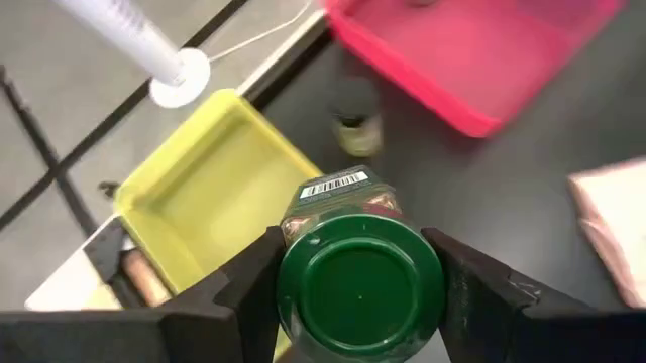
Question: 4 centimeters: is the green-capped spice jar near (358, 267) farther than that from the camera? (Y/N)
Answer: Y.

Question: What's the camera's distance to the spot at (401, 241)? Use cm.
Answer: About 7.8 centimeters from the camera.

Question: The spot at (283, 292): less than 4 centimeters from camera? (Y/N)
Answer: N.

Question: Is the spot at (616, 250) at less than 50 centimeters from the camera? (Y/N)
Answer: Y.

Question: So how far is the spot at (616, 250) from the green-capped spice jar near (358, 267)? Use cm.
Answer: The distance is about 33.8 centimeters.

